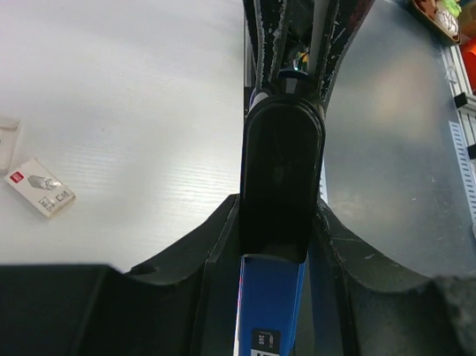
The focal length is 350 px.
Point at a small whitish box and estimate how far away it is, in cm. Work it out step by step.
Location: (31, 178)
Opposite edges: (18, 167), (63, 207)
Span in pixels = √((63 − 18)² + (207 − 167)²) = 60 px
Physical span ≈ 5.4 cm
Distance = focal length × physical span ÷ span in pixels = 350 × 5.4 ÷ 60 = 31.5 cm
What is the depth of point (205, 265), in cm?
7.7
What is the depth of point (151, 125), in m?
0.41
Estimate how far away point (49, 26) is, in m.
0.39
